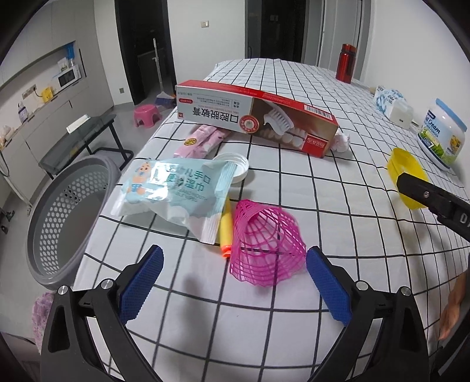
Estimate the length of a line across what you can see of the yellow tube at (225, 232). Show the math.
Actual span ≈ 4.8 cm
Endpoints: (225, 199), (225, 257)
Span in pixels = 257 − 199 = 58 px
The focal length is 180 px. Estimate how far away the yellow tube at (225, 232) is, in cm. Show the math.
Distance from the camera = focal length × actual span ÷ span in pixels = 180 × 4.8 ÷ 58 = 14.9 cm
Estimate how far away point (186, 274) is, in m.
0.13
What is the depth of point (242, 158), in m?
0.20
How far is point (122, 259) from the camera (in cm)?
13.2
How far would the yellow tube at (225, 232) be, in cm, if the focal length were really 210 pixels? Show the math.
Distance from the camera = focal length × actual span ÷ span in pixels = 210 × 4.8 ÷ 58 = 17.4 cm
